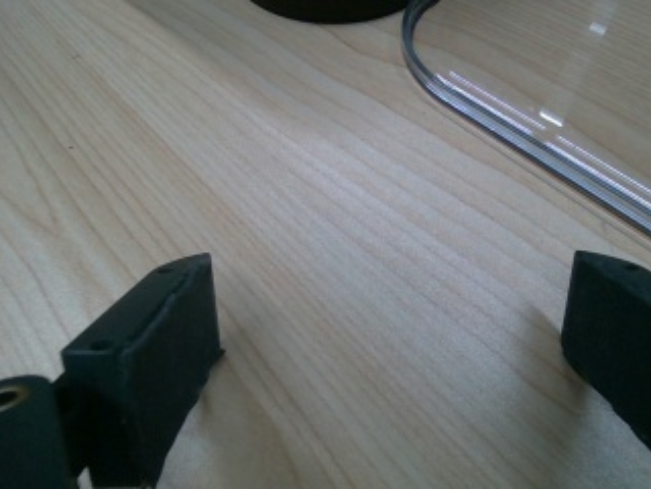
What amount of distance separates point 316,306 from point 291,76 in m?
0.080

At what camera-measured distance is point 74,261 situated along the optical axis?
4.52 inches

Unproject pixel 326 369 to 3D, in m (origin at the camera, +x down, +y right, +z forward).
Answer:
(0.028, 0.000, 0.098)

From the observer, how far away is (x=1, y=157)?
5.23 inches

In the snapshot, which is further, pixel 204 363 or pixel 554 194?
pixel 554 194

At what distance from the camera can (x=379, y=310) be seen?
0.104 m

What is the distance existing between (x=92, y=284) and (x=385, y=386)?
0.075 m

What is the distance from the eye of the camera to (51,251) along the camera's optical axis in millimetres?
117

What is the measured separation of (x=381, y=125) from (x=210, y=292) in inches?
2.95

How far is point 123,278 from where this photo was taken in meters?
0.112

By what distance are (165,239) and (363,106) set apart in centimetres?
7.0

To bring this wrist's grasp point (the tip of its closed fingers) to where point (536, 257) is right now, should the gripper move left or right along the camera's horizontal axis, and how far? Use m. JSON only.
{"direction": "right", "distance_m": 0.038}

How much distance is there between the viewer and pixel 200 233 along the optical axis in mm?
117

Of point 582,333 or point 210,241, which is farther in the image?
point 210,241

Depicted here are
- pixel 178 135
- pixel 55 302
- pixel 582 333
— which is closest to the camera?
pixel 582 333

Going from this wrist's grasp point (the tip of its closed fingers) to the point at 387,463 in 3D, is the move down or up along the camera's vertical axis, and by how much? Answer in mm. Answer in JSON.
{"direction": "down", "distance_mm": 36}

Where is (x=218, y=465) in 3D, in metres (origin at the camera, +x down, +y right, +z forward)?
(0.045, -0.021, 0.090)

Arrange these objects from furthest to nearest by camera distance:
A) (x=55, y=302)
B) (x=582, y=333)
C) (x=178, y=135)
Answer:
(x=178, y=135), (x=55, y=302), (x=582, y=333)

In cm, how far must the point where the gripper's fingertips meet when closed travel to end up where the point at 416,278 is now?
0.8

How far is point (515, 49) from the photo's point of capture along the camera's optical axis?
0.146 meters

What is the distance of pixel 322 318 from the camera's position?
0.104 metres

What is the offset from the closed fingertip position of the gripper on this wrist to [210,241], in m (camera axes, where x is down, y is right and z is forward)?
(-0.009, -0.045, 0.004)

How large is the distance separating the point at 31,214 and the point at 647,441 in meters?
0.145

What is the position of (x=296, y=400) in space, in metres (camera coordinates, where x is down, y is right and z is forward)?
(0.034, -0.006, 0.095)

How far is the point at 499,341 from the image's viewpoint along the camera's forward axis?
9.9 cm

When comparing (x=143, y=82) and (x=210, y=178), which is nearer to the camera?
(x=210, y=178)

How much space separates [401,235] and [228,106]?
0.069 meters
